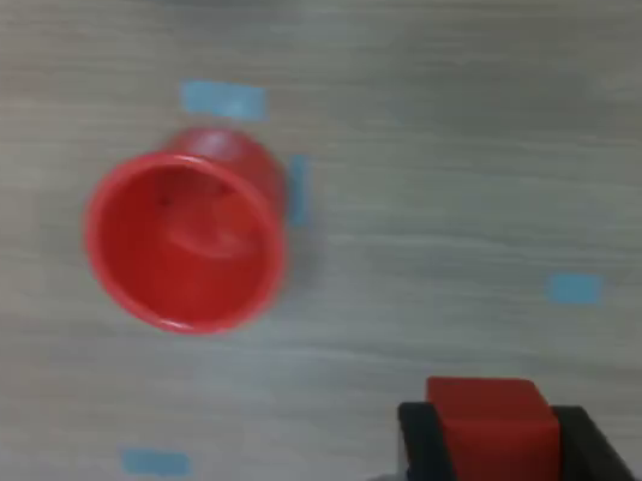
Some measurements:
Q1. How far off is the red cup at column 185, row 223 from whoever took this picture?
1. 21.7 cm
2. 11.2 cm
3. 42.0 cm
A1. 3. 42.0 cm

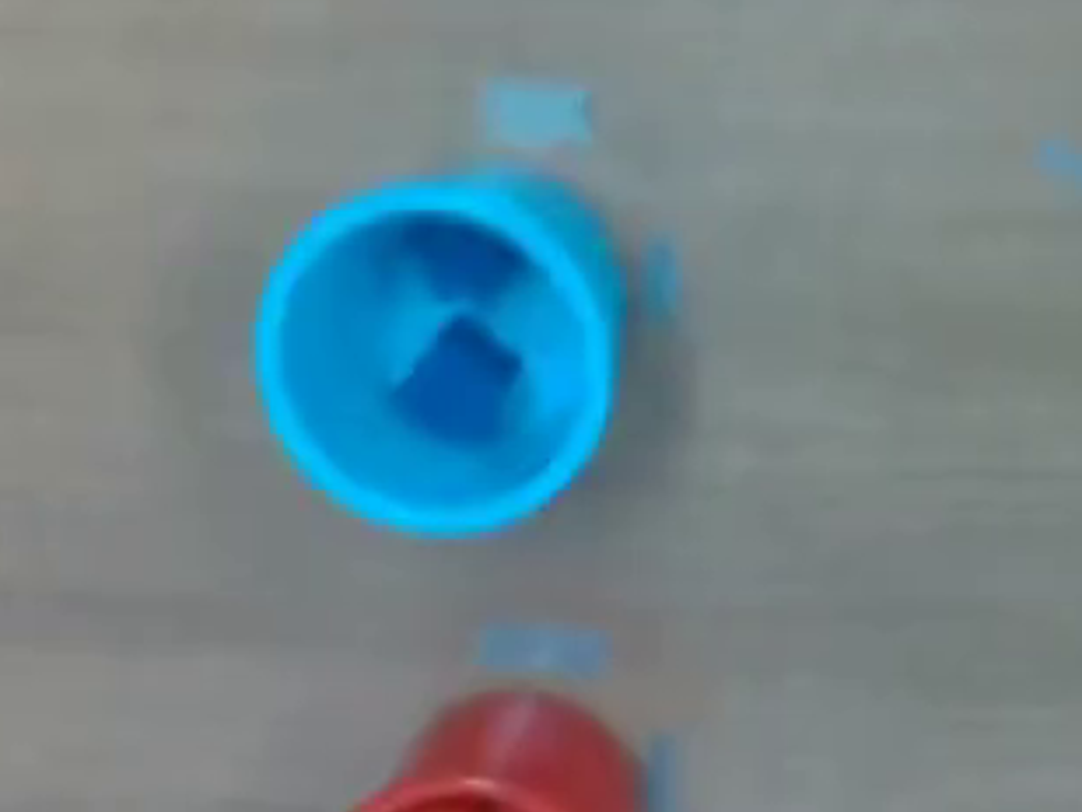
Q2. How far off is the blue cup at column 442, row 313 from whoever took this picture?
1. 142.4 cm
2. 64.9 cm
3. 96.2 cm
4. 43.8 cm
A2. 2. 64.9 cm

